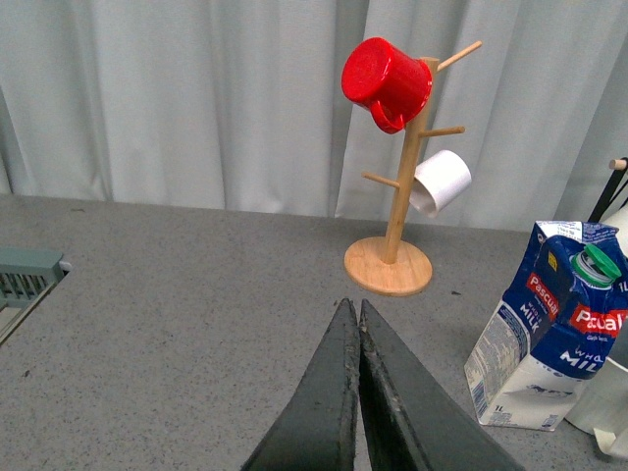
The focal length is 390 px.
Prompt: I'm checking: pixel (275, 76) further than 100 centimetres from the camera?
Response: nope

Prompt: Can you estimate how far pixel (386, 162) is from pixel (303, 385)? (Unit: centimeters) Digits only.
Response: 59.5

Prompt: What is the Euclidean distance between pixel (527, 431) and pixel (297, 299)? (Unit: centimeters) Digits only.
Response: 29.1

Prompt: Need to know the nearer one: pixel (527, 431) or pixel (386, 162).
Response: pixel (527, 431)

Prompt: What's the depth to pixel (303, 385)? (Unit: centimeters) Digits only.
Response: 6.9

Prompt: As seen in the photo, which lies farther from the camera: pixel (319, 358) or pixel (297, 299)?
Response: pixel (297, 299)

